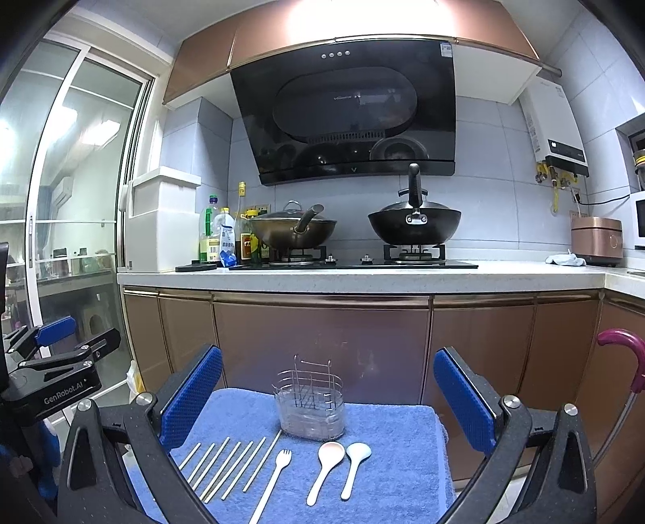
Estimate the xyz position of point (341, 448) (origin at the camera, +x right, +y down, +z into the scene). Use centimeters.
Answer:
(2.4, 33.3, 39.1)

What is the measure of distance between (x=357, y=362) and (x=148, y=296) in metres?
0.734

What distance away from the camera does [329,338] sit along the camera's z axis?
57.1cm

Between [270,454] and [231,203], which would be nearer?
[270,454]

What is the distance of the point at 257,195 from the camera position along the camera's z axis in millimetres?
1174

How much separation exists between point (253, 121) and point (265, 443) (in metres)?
1.114

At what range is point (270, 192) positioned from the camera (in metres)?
1.157

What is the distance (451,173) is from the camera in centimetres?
91.3

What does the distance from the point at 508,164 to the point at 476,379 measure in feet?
4.149

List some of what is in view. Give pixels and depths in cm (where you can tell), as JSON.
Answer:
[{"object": "white fork", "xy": [274, 481], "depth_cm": 31.5}, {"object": "wire rack", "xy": [309, 403]}, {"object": "white counter", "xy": [363, 277], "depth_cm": 52.7}, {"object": "blue towel", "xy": [398, 475], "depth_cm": 32.3}, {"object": "pink handle", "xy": [638, 346]}]

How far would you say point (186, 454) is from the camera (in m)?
0.348

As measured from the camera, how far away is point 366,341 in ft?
1.814

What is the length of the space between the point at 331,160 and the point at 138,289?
3.073ft

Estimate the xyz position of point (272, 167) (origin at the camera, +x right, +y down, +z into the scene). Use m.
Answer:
(-0.255, -0.489, 1.037)

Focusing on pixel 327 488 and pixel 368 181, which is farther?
pixel 368 181

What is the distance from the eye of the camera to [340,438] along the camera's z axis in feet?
1.467

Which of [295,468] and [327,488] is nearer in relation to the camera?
[327,488]

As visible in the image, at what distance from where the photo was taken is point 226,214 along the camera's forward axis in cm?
96.8
